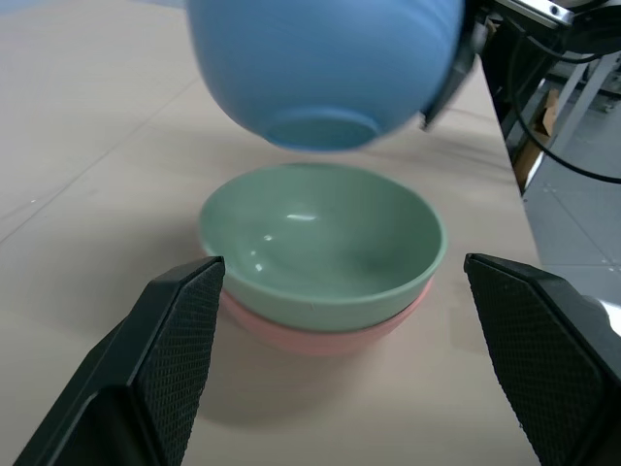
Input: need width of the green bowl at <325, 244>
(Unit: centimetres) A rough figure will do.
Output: 13 centimetres
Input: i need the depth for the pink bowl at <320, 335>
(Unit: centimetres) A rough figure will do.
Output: 18 centimetres
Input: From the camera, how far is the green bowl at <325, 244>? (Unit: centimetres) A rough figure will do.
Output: 27 centimetres
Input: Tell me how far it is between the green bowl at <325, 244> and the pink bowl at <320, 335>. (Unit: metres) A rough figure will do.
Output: 0.10 metres
